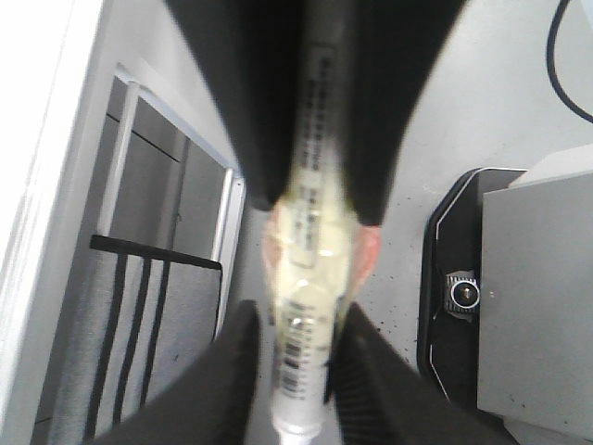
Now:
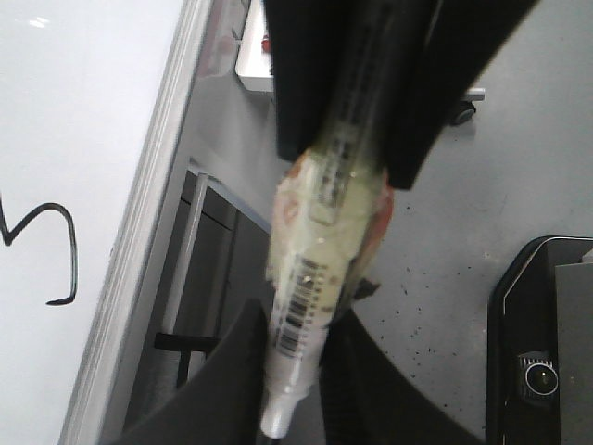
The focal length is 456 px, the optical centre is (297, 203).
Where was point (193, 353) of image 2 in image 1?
[130, 256]
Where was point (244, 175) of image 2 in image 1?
[179, 90]
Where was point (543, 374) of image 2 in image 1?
[467, 289]
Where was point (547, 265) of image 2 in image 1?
[477, 193]
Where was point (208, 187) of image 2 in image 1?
[140, 98]
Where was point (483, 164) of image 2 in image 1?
[426, 100]
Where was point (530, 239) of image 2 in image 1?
[464, 171]
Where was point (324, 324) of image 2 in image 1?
moved
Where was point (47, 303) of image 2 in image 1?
out of view
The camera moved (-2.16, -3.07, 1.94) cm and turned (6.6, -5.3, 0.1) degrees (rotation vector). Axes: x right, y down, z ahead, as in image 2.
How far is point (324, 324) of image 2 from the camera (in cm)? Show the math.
In image 1: it moved, so can't triangulate
Estimated depth ≈ 9.7 cm
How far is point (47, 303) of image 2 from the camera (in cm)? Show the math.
In image 1: out of view, so can't triangulate
Estimated depth ≈ 23.2 cm
